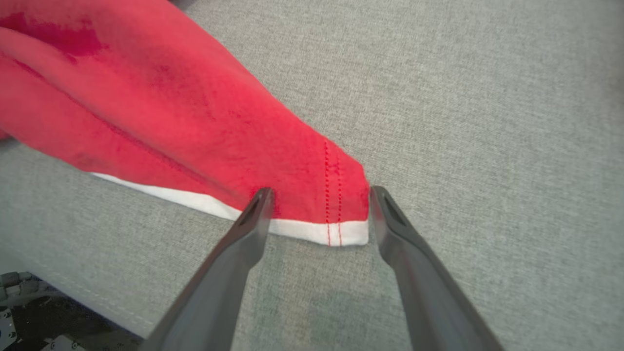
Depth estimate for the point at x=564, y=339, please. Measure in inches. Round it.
4 inches

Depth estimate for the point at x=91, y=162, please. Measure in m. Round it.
0.13 meters

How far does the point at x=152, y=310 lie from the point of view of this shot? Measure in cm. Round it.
12 centimeters

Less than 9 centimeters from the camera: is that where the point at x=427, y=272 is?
Yep

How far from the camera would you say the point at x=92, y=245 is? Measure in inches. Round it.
5 inches

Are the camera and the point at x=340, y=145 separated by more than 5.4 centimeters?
Yep

